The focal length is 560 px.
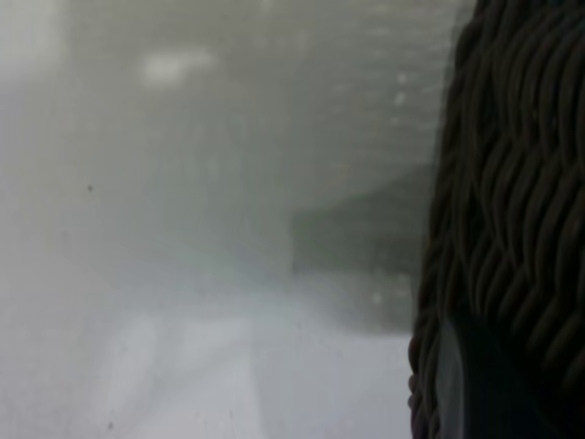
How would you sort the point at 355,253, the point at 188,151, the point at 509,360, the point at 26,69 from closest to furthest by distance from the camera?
the point at 509,360 < the point at 26,69 < the point at 188,151 < the point at 355,253

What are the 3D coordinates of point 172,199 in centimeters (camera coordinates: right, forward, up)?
(-3.8, 16.7, 0.8)

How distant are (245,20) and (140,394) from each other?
12.2cm

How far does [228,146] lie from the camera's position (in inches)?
6.57

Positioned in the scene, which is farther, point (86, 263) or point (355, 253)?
point (355, 253)

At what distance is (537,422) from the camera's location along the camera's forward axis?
0.088 meters

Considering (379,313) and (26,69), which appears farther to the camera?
(379,313)

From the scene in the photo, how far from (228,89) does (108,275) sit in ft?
0.216

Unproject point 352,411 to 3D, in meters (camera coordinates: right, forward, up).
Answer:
(0.021, 0.219, -0.072)

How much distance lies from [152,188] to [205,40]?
45 mm

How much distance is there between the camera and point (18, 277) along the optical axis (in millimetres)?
160

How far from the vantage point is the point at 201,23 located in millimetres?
153

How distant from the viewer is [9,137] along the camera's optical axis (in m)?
0.147

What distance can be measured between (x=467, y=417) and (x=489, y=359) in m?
0.020

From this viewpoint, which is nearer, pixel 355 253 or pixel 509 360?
pixel 509 360

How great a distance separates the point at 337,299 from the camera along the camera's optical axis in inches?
7.71

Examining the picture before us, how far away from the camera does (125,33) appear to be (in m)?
0.147

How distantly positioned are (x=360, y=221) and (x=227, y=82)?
0.062 metres

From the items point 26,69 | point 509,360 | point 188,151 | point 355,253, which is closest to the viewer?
point 509,360

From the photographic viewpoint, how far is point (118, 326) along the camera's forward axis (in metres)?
0.175

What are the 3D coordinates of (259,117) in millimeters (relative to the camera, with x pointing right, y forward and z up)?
(-12, 167, 32)

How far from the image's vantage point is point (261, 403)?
204mm
